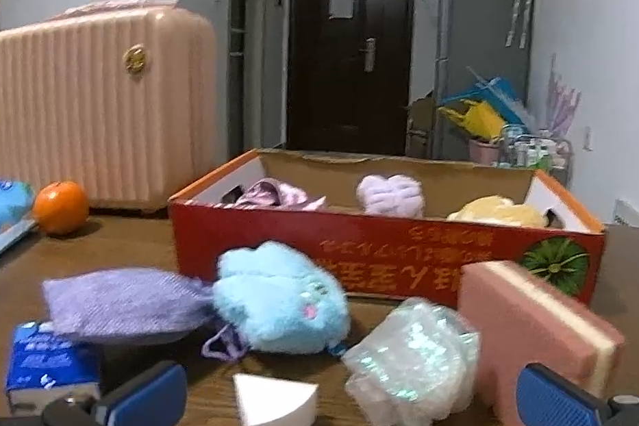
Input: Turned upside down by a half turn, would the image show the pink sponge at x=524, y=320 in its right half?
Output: No
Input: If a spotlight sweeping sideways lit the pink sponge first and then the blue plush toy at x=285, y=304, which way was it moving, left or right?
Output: Left
